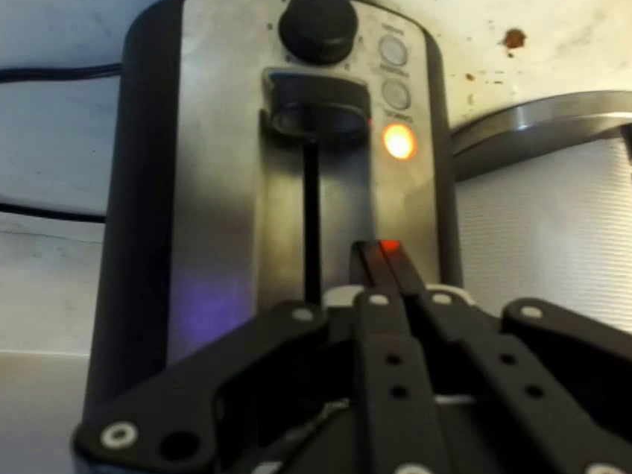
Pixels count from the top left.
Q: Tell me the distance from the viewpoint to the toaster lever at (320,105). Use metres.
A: Approximately 0.191 m.
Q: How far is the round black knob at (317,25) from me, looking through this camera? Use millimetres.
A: The depth is 201 mm.
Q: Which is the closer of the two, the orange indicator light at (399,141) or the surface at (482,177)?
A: Going with the orange indicator light at (399,141).
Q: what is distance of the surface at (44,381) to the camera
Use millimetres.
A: It's about 474 mm away.
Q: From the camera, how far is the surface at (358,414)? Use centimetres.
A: It's roughly 8.8 cm from the lens.
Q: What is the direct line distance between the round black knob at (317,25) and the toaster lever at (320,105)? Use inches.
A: 1.3 in
